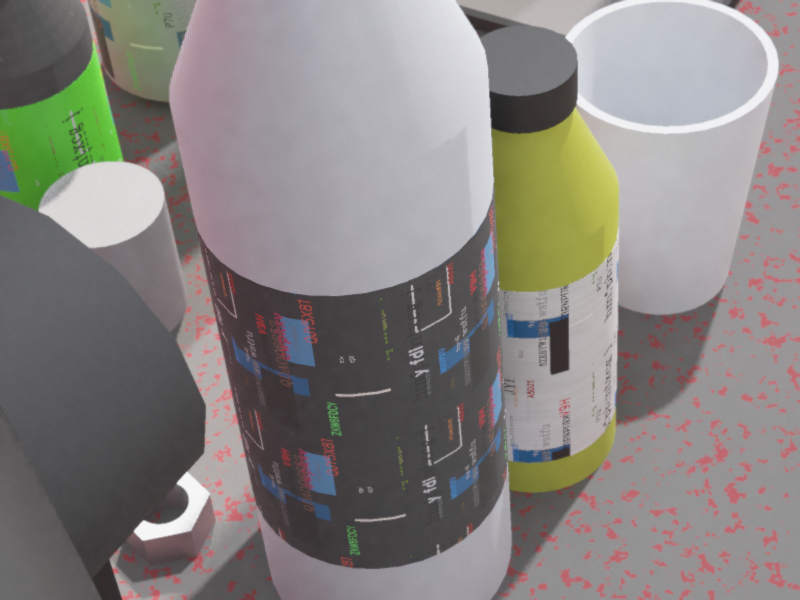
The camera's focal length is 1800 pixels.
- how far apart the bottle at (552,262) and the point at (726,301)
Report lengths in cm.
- 14.3 cm
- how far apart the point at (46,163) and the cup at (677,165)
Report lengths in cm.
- 22.0 cm
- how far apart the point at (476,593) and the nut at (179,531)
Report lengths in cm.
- 9.4 cm
